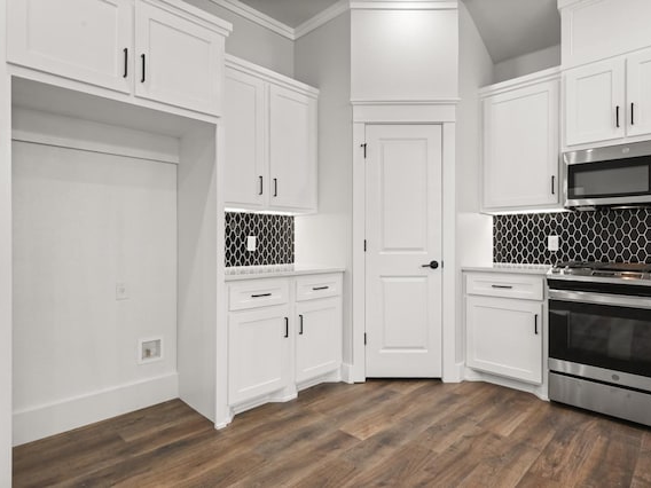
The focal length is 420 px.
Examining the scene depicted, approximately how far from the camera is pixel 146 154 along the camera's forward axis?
2.86m

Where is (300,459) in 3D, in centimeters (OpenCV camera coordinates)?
(-13, 114, 219)

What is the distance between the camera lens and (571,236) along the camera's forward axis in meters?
3.42

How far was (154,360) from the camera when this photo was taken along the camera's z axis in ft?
9.68

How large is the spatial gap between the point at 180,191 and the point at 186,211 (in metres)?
0.17

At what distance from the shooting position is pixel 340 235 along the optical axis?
3496 millimetres

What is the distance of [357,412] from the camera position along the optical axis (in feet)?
9.14

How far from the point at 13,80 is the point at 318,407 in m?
2.52

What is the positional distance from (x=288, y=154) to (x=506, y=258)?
2191 mm

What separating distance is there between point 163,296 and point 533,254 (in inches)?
121

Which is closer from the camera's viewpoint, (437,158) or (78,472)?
(78,472)

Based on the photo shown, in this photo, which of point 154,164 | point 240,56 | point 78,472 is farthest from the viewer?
point 240,56

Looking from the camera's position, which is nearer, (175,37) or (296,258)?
(175,37)

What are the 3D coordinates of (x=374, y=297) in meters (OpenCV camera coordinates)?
(0.40, 0.44, 3.41)

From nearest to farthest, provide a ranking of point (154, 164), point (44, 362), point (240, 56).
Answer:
point (44, 362) → point (154, 164) → point (240, 56)

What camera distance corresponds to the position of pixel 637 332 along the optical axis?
256 centimetres

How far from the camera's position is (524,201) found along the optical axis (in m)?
3.34

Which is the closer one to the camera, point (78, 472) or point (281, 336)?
point (78, 472)

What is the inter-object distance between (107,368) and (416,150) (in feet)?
9.04

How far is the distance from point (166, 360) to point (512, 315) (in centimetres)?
260

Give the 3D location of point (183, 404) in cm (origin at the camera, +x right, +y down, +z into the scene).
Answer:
(-98, 112, 292)

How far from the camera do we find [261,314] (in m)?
2.85

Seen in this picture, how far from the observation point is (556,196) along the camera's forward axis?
3.18 meters
